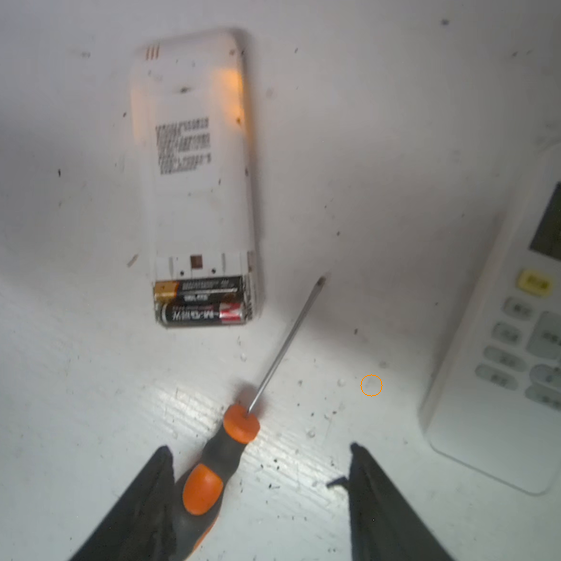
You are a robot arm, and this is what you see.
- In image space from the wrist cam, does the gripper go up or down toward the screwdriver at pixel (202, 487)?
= down
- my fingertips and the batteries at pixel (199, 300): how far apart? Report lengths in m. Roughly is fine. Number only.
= 0.08
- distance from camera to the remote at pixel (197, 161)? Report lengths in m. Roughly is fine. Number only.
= 0.14
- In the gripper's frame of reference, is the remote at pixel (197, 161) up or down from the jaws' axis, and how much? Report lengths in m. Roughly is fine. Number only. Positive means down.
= -0.07
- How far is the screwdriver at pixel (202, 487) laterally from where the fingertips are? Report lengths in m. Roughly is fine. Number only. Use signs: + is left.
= 0.03
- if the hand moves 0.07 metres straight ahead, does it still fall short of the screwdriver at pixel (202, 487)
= No.
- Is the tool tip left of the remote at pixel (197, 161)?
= No.
